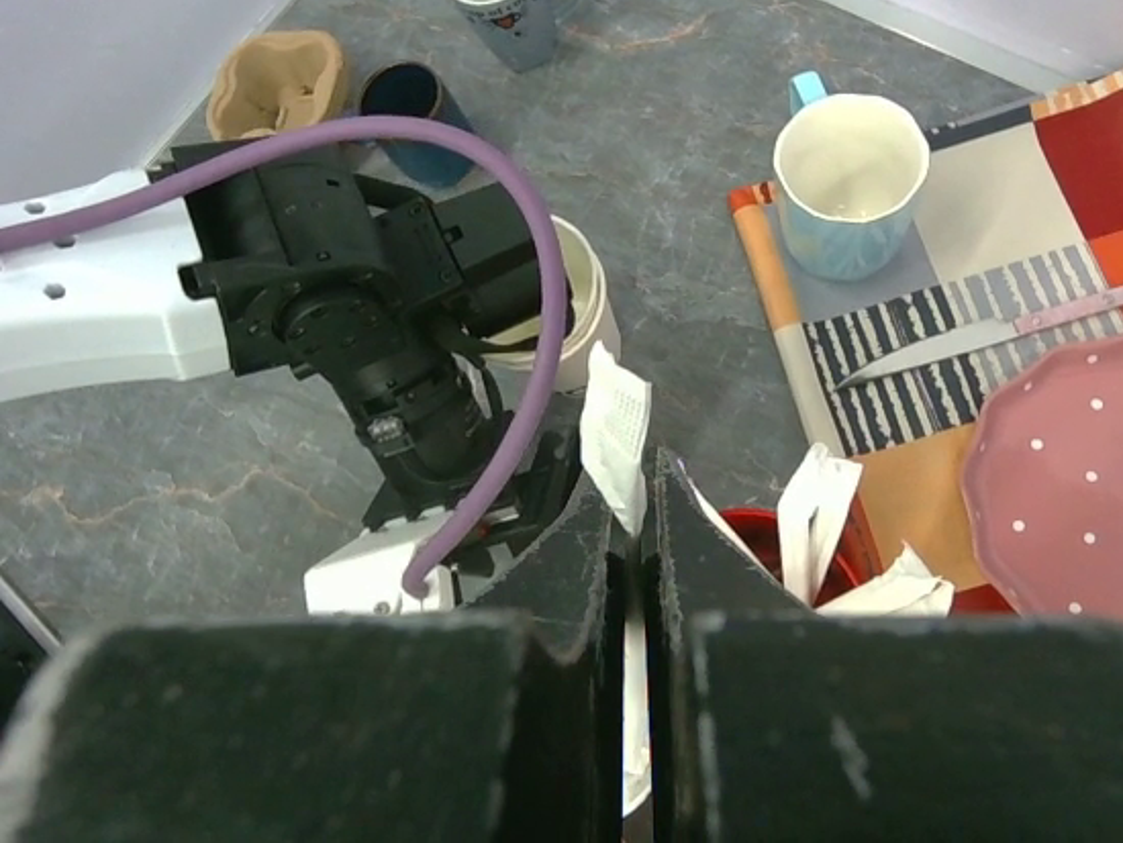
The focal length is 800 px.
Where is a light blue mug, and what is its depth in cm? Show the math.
Pixel: (850, 160)
Edges: (821, 275), (866, 97)
Size in pixels = √((866 - 821)² + (275 - 97)²) = 184 px
Physical size ≈ 11.0 cm
Distance from the camera = focal length · physical size / size in pixels = 800 · 11.0 / 184 = 47.8 cm
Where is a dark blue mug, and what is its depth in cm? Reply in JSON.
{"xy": [401, 88], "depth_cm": 57.1}
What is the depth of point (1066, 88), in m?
0.545
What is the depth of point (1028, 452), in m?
0.471
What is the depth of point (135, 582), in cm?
55.9
